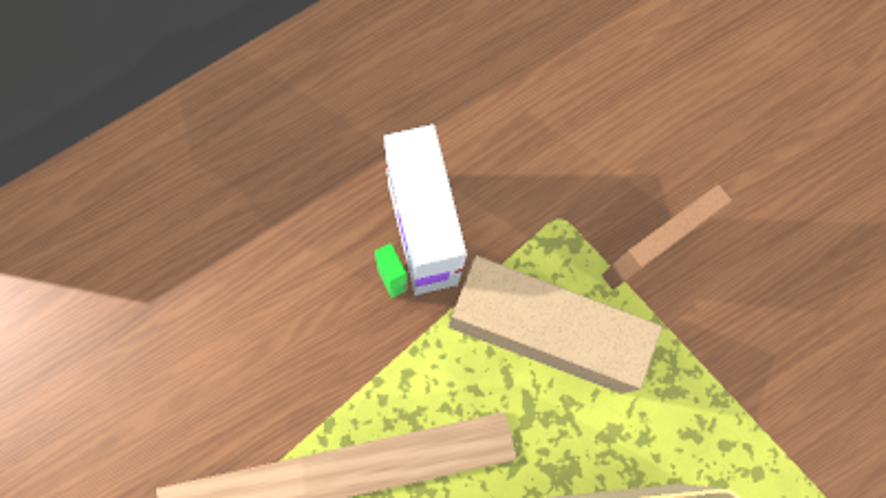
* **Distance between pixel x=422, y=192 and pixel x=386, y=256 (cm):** 5.9 cm
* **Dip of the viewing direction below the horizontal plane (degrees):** 78 degrees
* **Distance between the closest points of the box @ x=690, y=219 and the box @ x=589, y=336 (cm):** 2.4 cm
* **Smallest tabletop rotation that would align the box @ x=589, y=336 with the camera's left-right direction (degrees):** 21 degrees
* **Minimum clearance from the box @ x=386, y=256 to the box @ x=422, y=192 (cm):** 0.5 cm
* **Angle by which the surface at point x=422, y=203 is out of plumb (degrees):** 90 degrees
